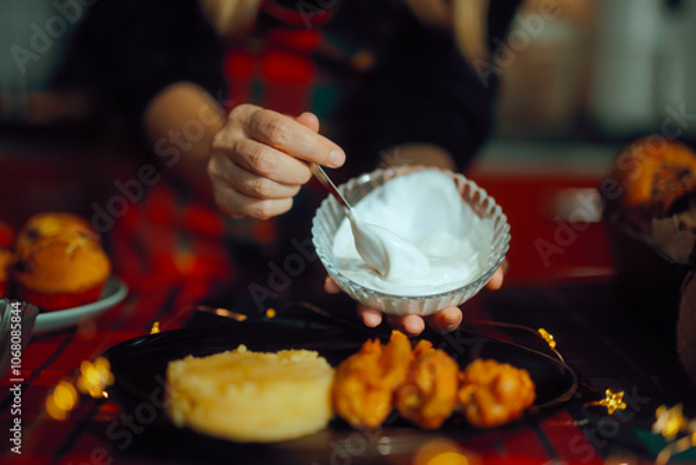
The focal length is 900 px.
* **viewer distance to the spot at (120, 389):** 47.9 centimetres.
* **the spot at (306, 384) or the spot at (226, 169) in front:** The spot at (306, 384).
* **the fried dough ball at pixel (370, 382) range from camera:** 47.3 centimetres.
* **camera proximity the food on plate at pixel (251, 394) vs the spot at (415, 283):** The food on plate at pixel (251, 394).
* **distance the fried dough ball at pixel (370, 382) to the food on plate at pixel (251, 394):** 6.3 centimetres.
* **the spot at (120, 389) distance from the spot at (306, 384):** 10.0 centimetres.
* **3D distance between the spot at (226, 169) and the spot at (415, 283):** 16.2 centimetres.
